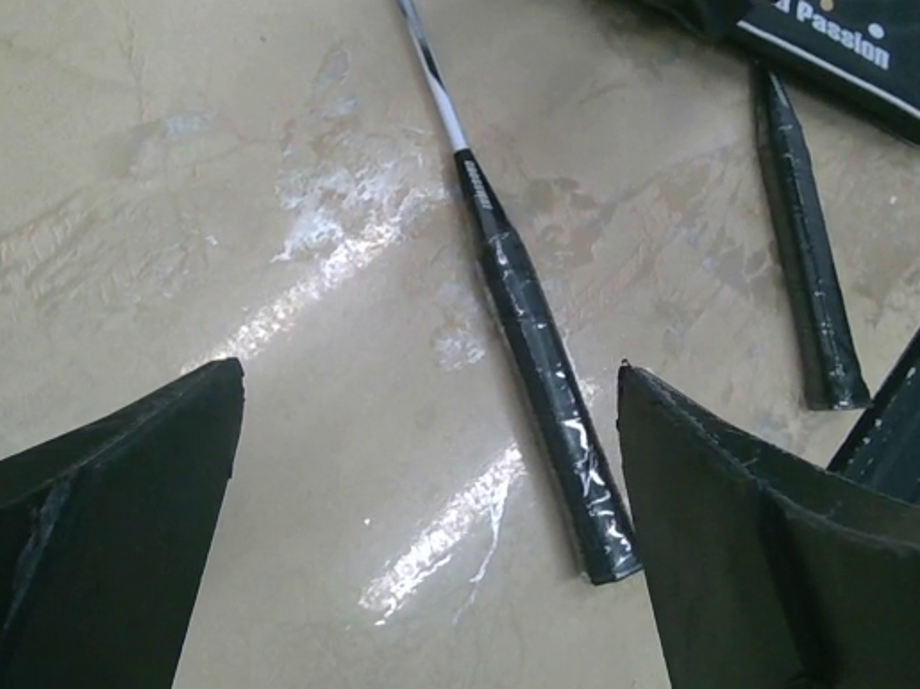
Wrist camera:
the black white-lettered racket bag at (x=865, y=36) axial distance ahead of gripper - 0.315 m
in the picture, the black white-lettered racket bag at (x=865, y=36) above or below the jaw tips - above
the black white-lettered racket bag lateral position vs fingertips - right by 0.263 m
